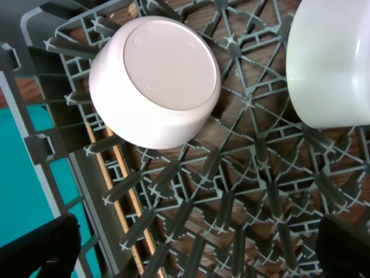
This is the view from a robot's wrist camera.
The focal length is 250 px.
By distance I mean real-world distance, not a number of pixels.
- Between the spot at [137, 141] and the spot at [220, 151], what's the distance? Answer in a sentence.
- My estimate is 11.4 cm.
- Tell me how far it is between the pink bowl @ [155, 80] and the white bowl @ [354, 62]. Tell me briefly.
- ~13.5 cm
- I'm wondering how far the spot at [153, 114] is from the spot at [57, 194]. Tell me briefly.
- About 15.1 cm, straight-line.
